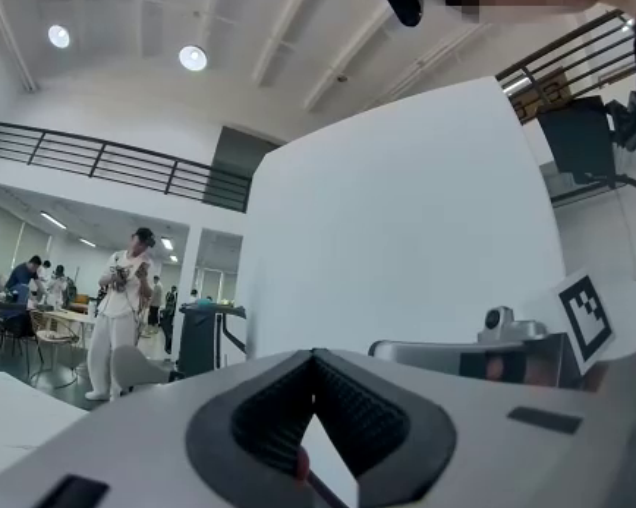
Q: I want to know how far the spot at pixel column 352, row 344 is from the camera.
(A) 66 centimeters (B) 107 centimeters (C) 40 centimeters
A: B
Q: The spot at pixel column 137, row 215 is how far from the camera?
(A) 313 centimeters (B) 2271 centimeters (C) 605 centimeters (D) 1173 centimeters
A: A
Q: What distance is the spot at pixel column 282, row 128 from the camera at?
(A) 202 centimeters (B) 707 centimeters (C) 465 centimeters (D) 306 centimeters
A: C
